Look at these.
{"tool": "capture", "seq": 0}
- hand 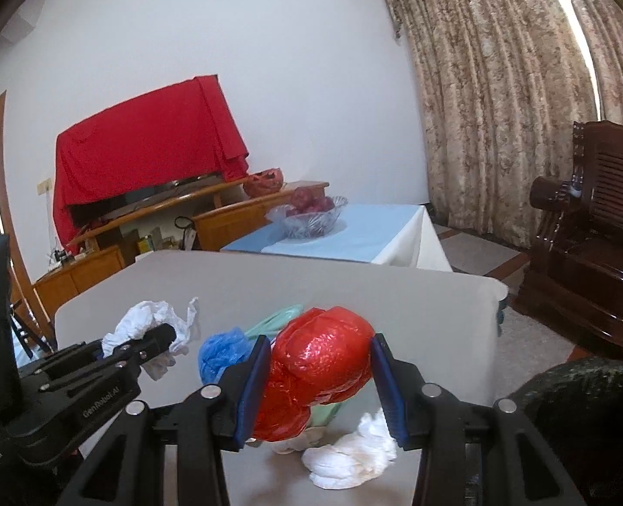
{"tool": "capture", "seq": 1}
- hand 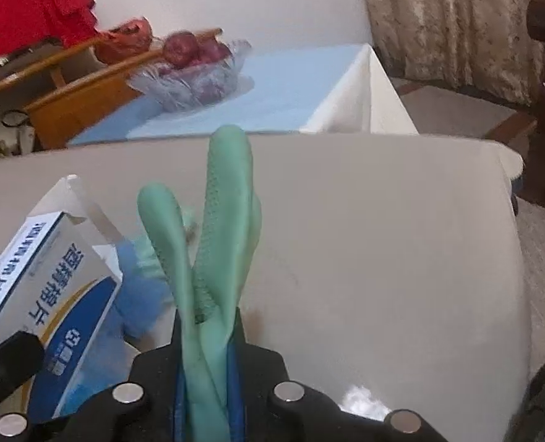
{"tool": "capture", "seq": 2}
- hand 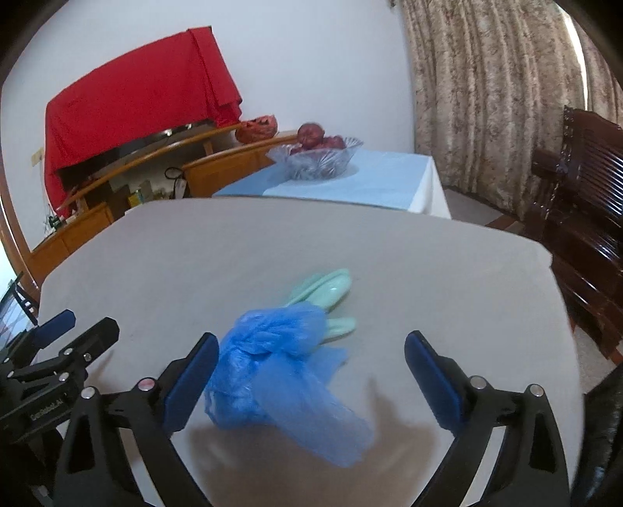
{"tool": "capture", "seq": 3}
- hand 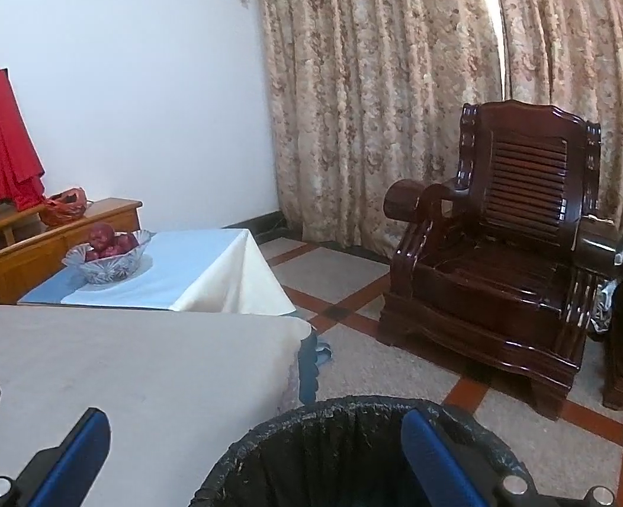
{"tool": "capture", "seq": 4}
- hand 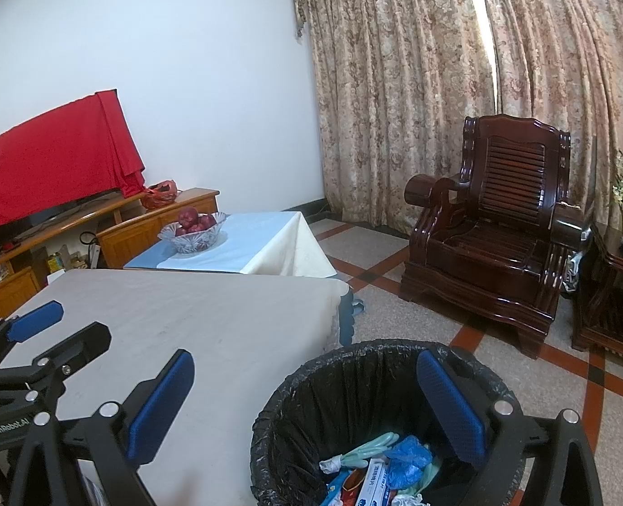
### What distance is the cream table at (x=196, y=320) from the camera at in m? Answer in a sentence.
The distance between the camera and the cream table at (x=196, y=320) comes out to 0.554 meters.

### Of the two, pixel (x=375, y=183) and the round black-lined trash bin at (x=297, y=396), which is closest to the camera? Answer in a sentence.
Checking pixel (x=375, y=183) against the round black-lined trash bin at (x=297, y=396), the one with less depth is the round black-lined trash bin at (x=297, y=396).

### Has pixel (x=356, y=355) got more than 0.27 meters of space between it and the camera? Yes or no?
yes

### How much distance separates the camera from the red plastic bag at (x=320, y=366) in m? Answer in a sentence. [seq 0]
The camera sees the red plastic bag at (x=320, y=366) at a depth of 0.098 meters.

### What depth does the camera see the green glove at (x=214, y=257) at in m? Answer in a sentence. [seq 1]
The z-distance from the camera to the green glove at (x=214, y=257) is 0.106 meters.

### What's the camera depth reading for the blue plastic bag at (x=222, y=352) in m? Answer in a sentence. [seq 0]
The blue plastic bag at (x=222, y=352) appears at a camera distance of 0.253 meters.

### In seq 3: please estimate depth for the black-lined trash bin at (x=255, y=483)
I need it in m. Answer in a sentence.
The depth at the black-lined trash bin at (x=255, y=483) is 0.339 meters.

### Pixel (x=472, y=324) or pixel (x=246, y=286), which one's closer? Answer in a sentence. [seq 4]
In the comparison between pixel (x=246, y=286) and pixel (x=472, y=324), the closer to the camera is pixel (x=246, y=286).

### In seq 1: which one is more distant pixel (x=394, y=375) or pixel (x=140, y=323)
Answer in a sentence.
Between pixel (x=394, y=375) and pixel (x=140, y=323), the object deeper in the scene is pixel (x=140, y=323).

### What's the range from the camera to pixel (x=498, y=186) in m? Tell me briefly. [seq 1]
Looking through the camera, pixel (x=498, y=186) is about 0.321 meters away.

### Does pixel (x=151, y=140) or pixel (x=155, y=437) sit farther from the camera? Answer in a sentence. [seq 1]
Comparing how far pixel (x=151, y=140) and pixel (x=155, y=437) are from the camera, the farther is pixel (x=151, y=140).

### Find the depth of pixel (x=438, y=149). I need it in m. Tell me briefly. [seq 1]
The camera is separated from pixel (x=438, y=149) by 0.390 meters.

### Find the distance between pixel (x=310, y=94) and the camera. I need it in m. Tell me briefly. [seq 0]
The depth of pixel (x=310, y=94) is 1.790 meters.

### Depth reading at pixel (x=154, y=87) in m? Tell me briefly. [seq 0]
The distance between the lens and pixel (x=154, y=87) is 1.245 meters.

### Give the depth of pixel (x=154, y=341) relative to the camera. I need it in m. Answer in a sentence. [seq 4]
The distance between the camera and pixel (x=154, y=341) comes out to 0.492 meters.

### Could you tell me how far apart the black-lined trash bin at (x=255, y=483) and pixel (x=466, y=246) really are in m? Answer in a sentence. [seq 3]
The black-lined trash bin at (x=255, y=483) and pixel (x=466, y=246) sit about 1.388 meters from each other.

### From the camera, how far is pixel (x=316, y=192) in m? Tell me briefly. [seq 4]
The depth of pixel (x=316, y=192) is 2.845 meters.

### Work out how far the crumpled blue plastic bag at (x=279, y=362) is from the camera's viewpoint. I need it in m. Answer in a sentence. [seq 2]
The distance between the camera and the crumpled blue plastic bag at (x=279, y=362) comes out to 0.126 meters.

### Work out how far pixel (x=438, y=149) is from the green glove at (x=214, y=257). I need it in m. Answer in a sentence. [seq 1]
A straight line from pixel (x=438, y=149) to the green glove at (x=214, y=257) would be 0.359 meters long.

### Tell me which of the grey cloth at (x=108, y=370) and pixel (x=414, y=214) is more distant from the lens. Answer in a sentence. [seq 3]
Of the two, the grey cloth at (x=108, y=370) and pixel (x=414, y=214), the farther is pixel (x=414, y=214).

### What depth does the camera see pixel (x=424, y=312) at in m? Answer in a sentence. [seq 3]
The estimated depth of pixel (x=424, y=312) from the camera is 1.247 meters.

